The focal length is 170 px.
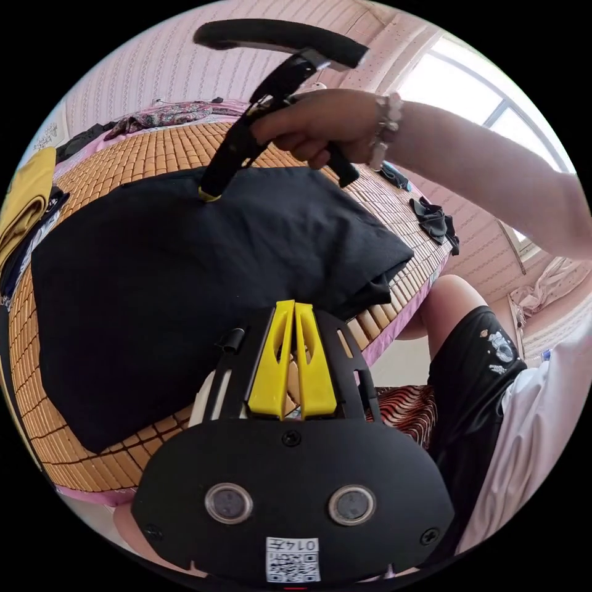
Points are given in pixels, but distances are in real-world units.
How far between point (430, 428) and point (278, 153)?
692 mm

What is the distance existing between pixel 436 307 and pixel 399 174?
61.0cm

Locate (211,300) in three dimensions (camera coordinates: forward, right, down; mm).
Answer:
(141, -76, -1)

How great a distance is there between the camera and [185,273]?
139mm

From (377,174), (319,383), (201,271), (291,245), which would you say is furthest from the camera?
(377,174)

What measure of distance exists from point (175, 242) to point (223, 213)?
70mm

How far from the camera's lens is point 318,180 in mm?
302

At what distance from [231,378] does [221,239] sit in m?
0.151

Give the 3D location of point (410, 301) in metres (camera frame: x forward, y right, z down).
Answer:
(0.274, 0.201, -0.001)

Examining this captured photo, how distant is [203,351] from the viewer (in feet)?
0.411

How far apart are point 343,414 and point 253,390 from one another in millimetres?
38

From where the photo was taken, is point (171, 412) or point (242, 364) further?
point (171, 412)

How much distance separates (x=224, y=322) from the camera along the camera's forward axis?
0.140 metres

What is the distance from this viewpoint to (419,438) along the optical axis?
0.184 metres

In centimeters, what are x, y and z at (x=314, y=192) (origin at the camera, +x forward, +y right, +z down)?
(28.2, 3.0, -20.3)

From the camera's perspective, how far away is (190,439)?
1.58 inches

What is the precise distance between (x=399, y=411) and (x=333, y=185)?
1.559 ft

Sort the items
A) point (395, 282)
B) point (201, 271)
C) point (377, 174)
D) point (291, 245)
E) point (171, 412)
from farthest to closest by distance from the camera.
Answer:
point (377, 174) → point (395, 282) → point (291, 245) → point (201, 271) → point (171, 412)

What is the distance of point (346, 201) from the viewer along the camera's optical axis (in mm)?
301

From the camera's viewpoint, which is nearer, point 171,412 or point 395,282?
point 171,412

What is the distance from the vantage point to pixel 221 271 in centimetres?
15.5

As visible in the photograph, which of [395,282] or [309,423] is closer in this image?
[309,423]

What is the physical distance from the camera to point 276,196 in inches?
9.40
